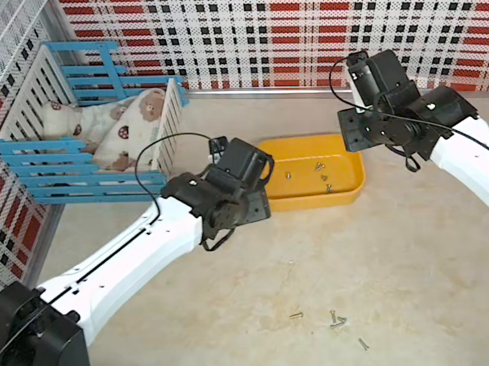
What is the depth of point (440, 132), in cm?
53.8
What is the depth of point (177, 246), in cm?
55.1
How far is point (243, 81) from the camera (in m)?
1.283
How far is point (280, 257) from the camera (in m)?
0.959
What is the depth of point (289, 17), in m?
1.123
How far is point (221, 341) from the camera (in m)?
0.850
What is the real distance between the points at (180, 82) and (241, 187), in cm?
71.6
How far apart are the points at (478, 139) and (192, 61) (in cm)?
86.6
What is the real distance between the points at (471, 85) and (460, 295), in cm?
59.3
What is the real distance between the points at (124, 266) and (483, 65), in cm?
104.6
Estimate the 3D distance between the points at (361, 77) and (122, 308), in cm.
39.5
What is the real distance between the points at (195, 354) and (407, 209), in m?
0.508
